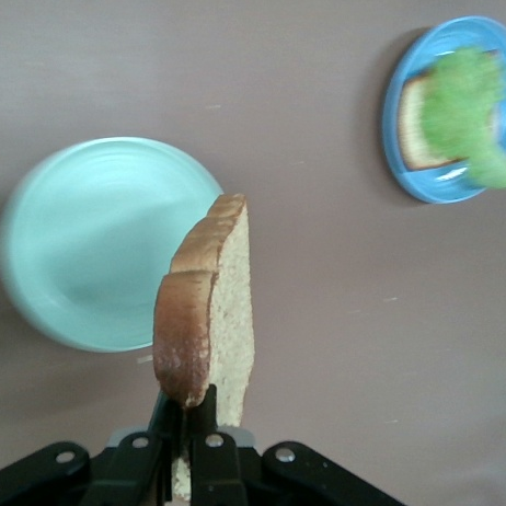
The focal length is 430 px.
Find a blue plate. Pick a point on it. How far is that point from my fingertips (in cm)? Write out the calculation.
Where the fingertips would meet: at (187, 408), depth ≈ 16.4 cm
Blue plate: at (96, 221), depth ≈ 39.1 cm
Ahead = object depth − fingertip depth = 39.1 − 16.4 = 22.7 cm
Right of the fingertips ≈ -9.8 cm
Down from the fingertips ≈ -8.6 cm
Straight-line distance = √(ahead² + right² + down²) = √(22.7² + (-9.8)² + (-8.6)²) = 26.2 cm
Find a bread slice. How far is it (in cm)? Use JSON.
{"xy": [204, 331], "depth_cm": 13.9}
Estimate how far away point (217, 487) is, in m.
0.09
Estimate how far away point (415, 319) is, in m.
0.56
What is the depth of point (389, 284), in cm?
52.8
